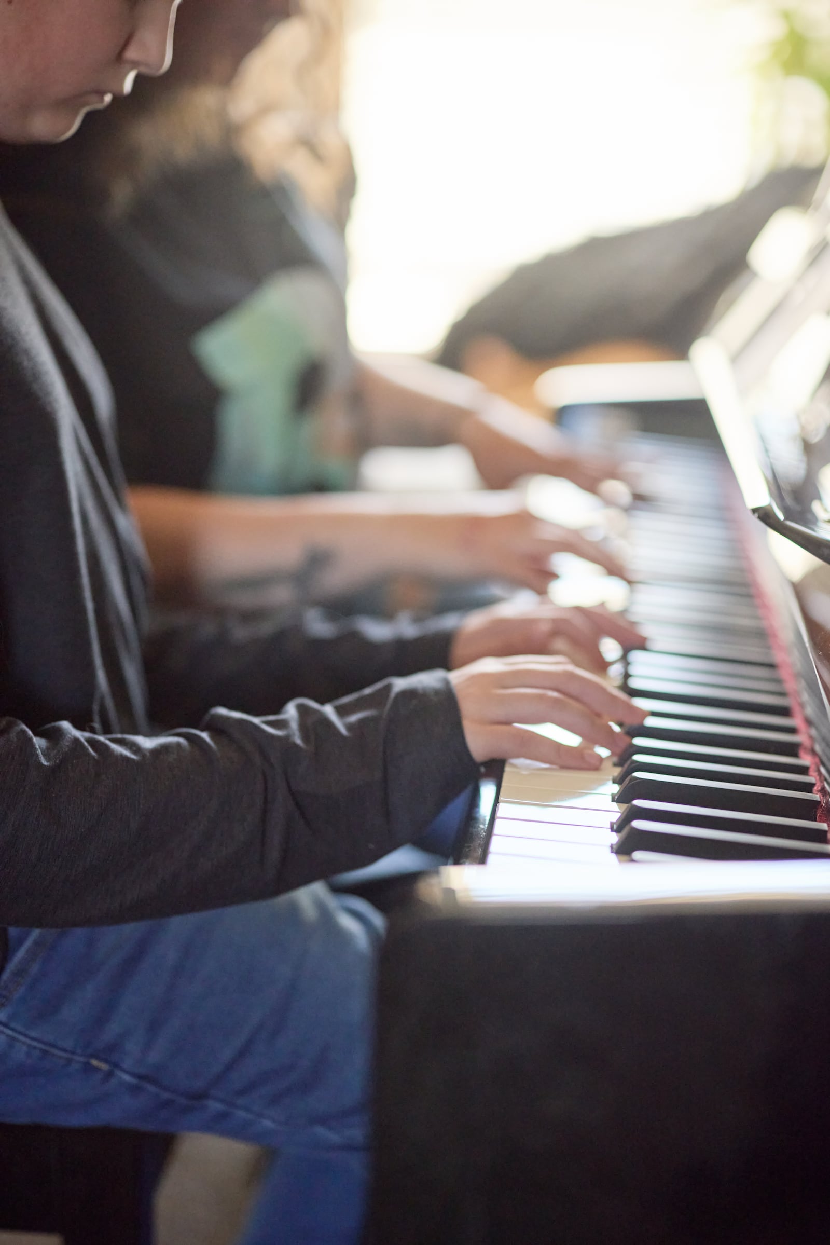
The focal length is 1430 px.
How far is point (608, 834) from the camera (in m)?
0.61
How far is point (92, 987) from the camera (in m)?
0.65
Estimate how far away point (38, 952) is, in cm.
64.8
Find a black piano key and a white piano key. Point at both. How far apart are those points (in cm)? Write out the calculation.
Black piano key: pixel (717, 794), depth ~ 63.0 cm
White piano key: pixel (551, 852), depth ~ 59.9 cm
Difference in the image plane ~ 7.9 cm
Depth difference = 63.0 - 59.9 = 3.1 cm
Total distance = sqrt(difference in the image plane**2 + depth difference**2) = sqrt(7.9**2 + 3.1**2) = 8.5 cm
